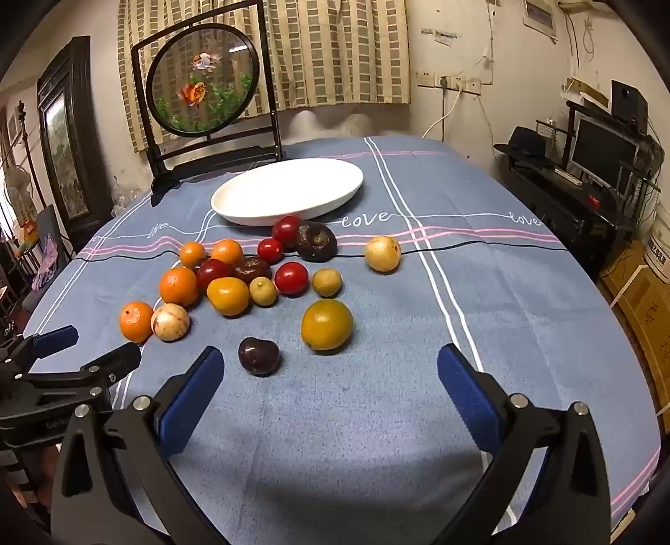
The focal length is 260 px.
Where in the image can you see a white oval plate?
(289,190)

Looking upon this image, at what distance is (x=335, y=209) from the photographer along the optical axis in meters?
0.375

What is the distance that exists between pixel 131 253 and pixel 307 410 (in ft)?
1.331

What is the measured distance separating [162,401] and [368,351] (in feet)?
0.524

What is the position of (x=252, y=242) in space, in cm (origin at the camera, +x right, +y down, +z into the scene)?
(-10.5, -4.1, 33.0)

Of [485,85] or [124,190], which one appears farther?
[124,190]

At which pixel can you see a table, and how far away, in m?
(523, 335), 0.175 m

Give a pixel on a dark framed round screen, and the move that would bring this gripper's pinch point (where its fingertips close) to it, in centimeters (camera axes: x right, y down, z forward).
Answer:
(205,84), offset (-29.5, -48.0, 29.8)

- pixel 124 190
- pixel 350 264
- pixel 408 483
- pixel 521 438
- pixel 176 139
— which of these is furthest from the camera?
pixel 124 190

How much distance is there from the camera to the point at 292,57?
0.834 m

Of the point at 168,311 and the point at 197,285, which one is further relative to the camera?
the point at 197,285

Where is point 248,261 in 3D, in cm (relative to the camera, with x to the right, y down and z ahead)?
(-9.0, -1.3, 27.1)

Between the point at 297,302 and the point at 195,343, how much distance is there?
0.353ft

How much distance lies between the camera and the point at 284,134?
111.1 centimetres

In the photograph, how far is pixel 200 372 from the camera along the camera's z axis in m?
0.084

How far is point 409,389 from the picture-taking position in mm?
167

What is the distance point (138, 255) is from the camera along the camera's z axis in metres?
0.347

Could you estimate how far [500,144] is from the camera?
0.971 metres

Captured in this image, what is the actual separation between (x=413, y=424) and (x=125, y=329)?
0.275m

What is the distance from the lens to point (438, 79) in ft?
2.910
